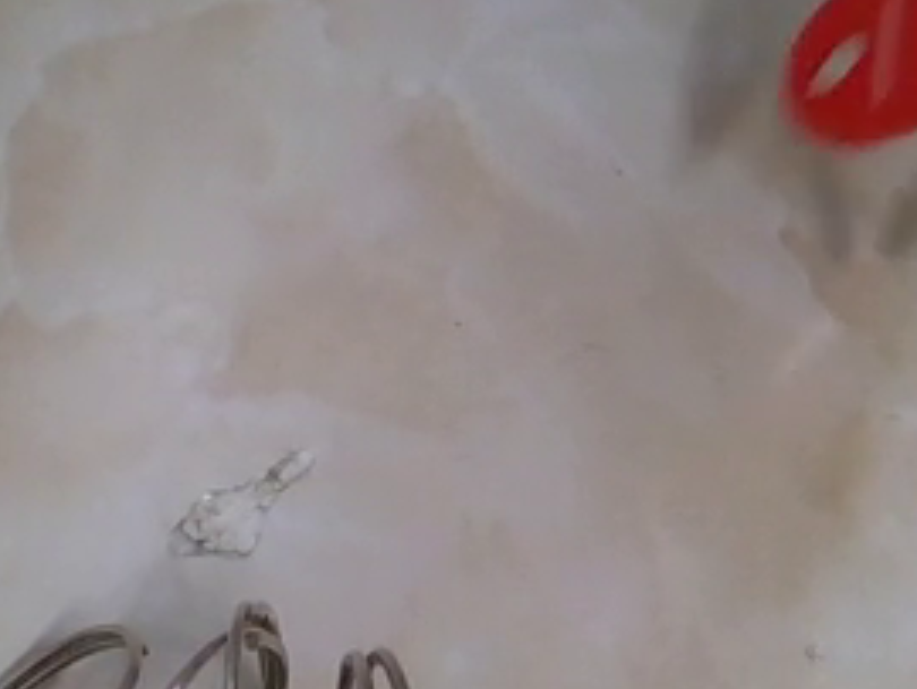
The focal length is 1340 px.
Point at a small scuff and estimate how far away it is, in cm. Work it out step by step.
Location: (219, 527)
Edges: (195, 556), (298, 453)
Apparent size = √((298 − 195)² + (556 − 453)²) = 146 px
True size ≈ 1.5 cm
Distance = focal length × true size ÷ apparent size = 1340 × 1.5 ÷ 146 = 13.8 cm
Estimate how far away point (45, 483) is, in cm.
12.7
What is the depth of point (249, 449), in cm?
13.3
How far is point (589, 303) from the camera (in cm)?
14.6
